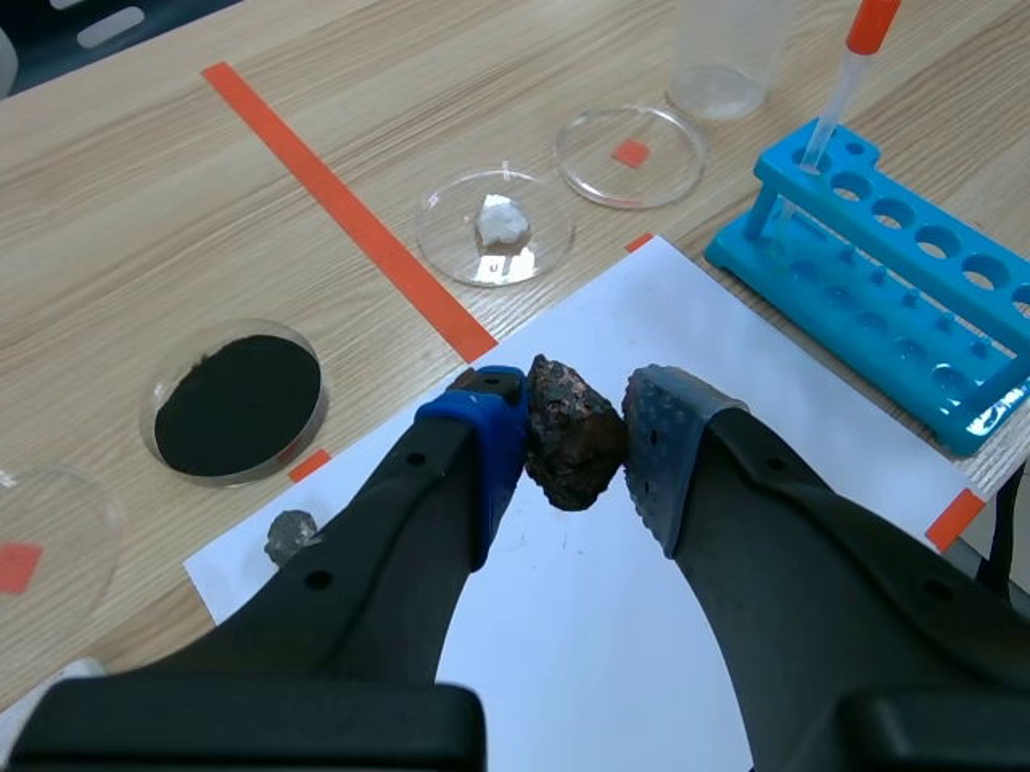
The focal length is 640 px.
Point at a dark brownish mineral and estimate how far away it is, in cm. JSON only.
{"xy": [576, 433], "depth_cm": 12.8}
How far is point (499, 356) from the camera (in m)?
0.321
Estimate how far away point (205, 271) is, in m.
0.353
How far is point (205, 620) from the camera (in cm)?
26.0
